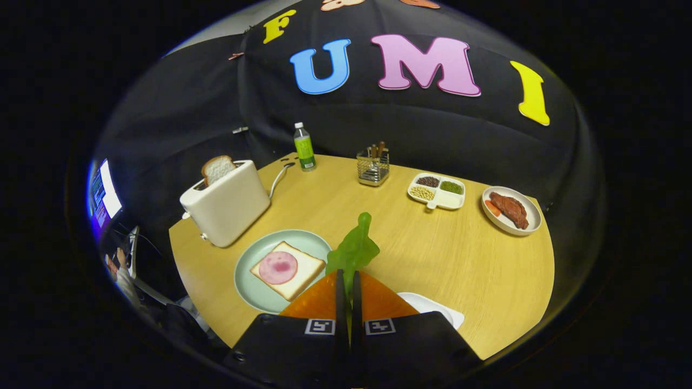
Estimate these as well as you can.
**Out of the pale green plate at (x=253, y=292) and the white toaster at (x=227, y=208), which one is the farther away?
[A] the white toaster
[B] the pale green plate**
[A]

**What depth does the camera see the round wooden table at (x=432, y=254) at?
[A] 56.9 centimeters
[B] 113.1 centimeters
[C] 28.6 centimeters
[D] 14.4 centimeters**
[C]

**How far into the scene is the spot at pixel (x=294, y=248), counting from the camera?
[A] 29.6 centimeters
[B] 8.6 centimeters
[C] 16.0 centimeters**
[A]

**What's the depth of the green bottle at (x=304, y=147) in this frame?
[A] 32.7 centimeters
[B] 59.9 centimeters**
[B]

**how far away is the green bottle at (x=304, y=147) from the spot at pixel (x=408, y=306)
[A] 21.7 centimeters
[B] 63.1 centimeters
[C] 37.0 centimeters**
[B]

